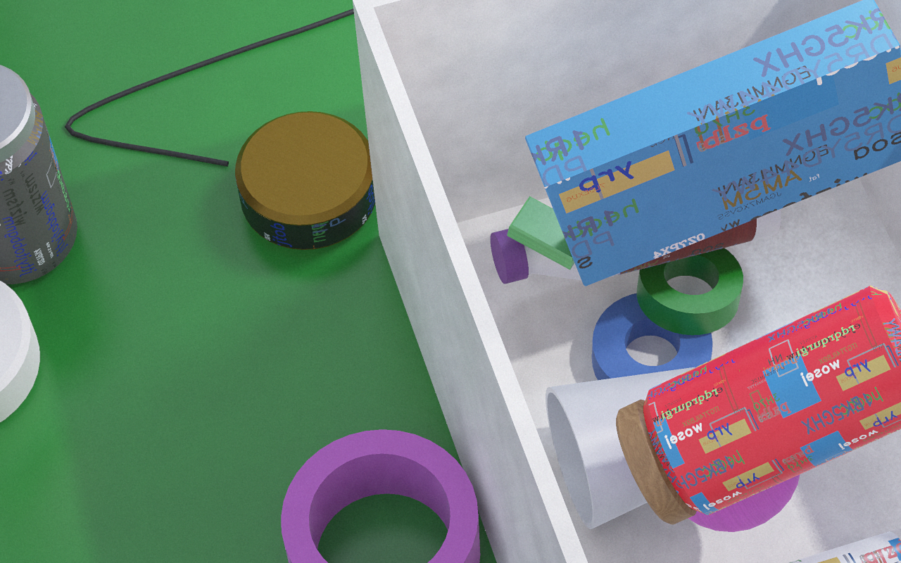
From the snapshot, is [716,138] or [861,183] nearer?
[716,138]

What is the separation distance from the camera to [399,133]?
1051 mm

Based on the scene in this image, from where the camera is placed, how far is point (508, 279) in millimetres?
1168

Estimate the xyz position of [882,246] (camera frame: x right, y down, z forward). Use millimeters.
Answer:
(260, -21, 1249)

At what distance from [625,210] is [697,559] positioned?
205mm

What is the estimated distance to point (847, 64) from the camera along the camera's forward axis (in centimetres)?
104.1

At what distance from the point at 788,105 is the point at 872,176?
0.720 ft

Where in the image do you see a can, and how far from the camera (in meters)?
[305, 180], 1.251 meters

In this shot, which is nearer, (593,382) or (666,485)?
(666,485)

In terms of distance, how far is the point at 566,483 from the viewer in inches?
45.93

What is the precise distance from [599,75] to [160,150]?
29.4 cm

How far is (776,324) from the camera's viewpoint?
4.009ft

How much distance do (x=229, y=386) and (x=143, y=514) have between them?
0.307 ft

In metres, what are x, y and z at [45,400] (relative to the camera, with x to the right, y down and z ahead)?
(-0.237, 0.070, 1.215)

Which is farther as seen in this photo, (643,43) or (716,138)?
(643,43)

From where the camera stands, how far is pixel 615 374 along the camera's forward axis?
1.186m

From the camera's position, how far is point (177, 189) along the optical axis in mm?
1294

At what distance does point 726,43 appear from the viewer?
120.4 centimetres
